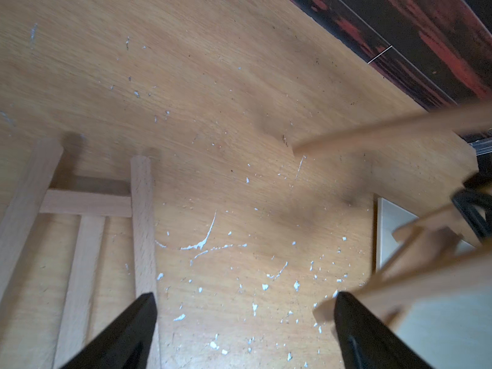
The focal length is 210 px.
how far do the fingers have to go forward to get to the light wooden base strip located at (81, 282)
Estimated 6.1cm.

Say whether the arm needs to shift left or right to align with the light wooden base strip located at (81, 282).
Left, I think.

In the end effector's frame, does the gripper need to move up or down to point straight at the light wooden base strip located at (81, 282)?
The gripper should go down.

